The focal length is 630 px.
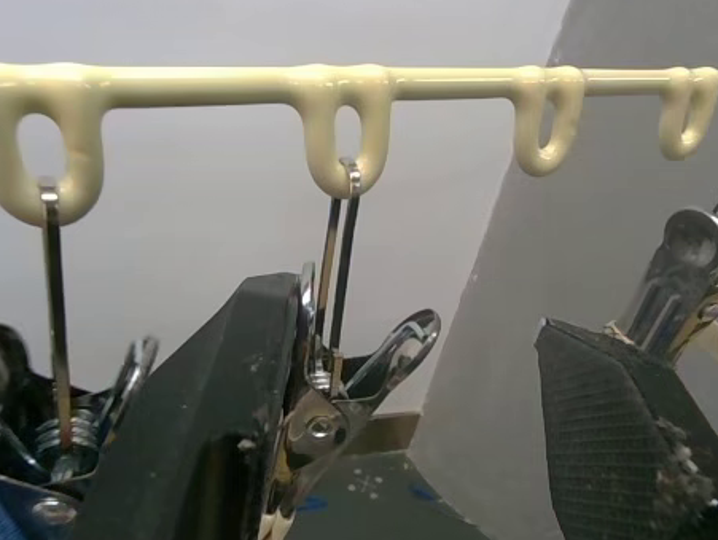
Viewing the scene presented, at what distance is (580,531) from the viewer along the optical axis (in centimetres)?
8.2

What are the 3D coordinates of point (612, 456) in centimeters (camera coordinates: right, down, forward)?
(3.2, 2.3, 7.7)

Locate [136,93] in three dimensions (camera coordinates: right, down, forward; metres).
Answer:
(-0.038, -0.031, 0.111)

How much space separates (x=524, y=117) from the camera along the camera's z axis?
0.162 m

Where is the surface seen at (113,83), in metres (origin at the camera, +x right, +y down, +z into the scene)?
(-0.041, -0.031, 0.108)

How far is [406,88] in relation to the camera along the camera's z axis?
139 millimetres

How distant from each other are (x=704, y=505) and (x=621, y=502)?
0.47 inches

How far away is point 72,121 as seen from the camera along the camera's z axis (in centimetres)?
11.2

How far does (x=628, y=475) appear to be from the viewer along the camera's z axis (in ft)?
0.238

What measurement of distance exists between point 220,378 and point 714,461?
5.5 cm

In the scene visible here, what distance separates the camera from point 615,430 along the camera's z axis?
0.077m

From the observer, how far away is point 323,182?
14.1 centimetres

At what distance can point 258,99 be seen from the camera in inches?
4.87

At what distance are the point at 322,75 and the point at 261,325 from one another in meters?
0.062

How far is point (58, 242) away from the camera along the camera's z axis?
147 mm
